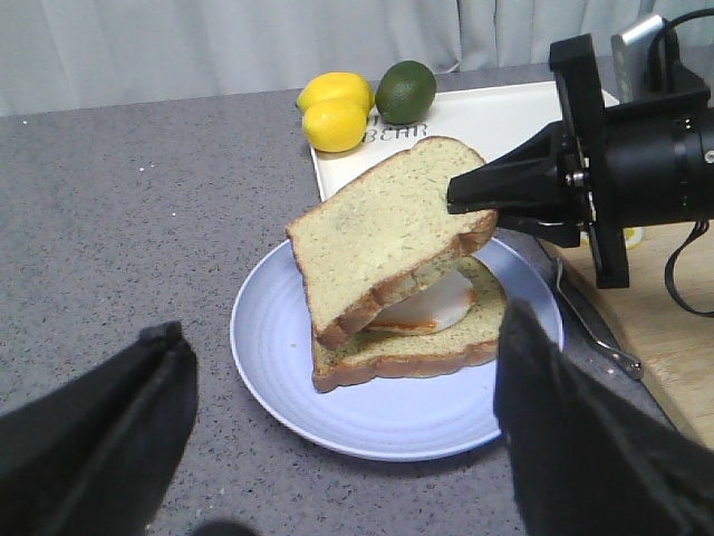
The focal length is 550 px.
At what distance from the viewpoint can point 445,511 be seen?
301mm

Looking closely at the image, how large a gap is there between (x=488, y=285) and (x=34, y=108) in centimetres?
63.6

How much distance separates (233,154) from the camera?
0.618 m

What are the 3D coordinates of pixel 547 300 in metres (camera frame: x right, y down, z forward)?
(0.131, 0.040, 0.379)

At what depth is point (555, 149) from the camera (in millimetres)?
283

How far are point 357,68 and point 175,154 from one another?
0.286 meters

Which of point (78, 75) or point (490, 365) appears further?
point (78, 75)

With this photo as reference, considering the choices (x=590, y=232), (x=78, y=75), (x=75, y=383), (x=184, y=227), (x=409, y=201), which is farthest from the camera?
(x=78, y=75)

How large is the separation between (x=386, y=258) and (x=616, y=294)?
184mm

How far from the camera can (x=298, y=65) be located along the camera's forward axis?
742mm

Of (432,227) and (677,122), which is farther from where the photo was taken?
(432,227)

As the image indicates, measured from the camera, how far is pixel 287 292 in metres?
0.418

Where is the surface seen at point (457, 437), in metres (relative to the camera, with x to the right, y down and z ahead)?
(0.058, 0.113, 0.319)

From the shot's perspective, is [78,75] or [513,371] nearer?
[513,371]

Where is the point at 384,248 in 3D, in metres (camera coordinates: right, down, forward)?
(0.017, 0.003, 0.340)

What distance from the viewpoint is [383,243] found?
0.343m

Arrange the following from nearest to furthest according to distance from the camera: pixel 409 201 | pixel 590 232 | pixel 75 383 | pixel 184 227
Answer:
pixel 75 383
pixel 590 232
pixel 409 201
pixel 184 227

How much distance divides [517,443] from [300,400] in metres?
0.262

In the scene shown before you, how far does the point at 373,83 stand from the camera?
767mm

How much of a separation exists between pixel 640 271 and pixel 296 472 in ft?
0.954

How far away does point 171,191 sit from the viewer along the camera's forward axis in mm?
562

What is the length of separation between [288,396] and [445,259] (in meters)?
0.131

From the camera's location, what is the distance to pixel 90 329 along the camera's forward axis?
1.356 ft
